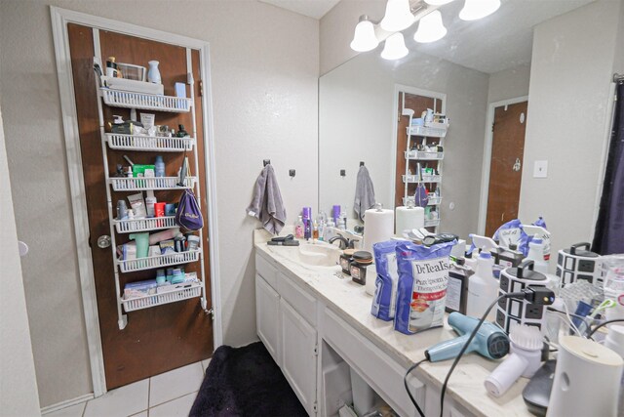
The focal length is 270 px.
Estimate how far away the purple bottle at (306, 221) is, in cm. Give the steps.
Endpoints: (305, 207), (308, 240)
Physical size ≈ 26.5 cm
Apparent size = √((308 - 305)² + (240 - 207)²) = 33 px
Depth = focal length × physical size / apparent size = 270 × 26.5 / 33 = 216.8 cm
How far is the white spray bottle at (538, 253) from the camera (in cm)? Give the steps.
Endpoints: (534, 237), (541, 273)
Physical size ≈ 13.3 cm
Apparent size = √((541 - 534)² + (273 - 237)²) = 37 px
Depth = focal length × physical size / apparent size = 270 × 13.3 / 37 = 97.1 cm
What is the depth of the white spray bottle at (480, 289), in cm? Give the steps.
Endpoints: (484, 251), (480, 318)
Physical size ≈ 22.7 cm
Apparent size = √((484 - 480)² + (318 - 251)²) = 67 px
Depth = focal length × physical size / apparent size = 270 × 22.7 / 67 = 91.5 cm
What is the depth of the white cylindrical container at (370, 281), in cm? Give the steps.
Endpoints: (371, 263), (370, 295)
Physical size ≈ 14.0 cm
Apparent size = √((371 - 370)² + (295 - 263)²) = 32 px
Depth = focal length × physical size / apparent size = 270 × 14.0 / 32 = 118.1 cm
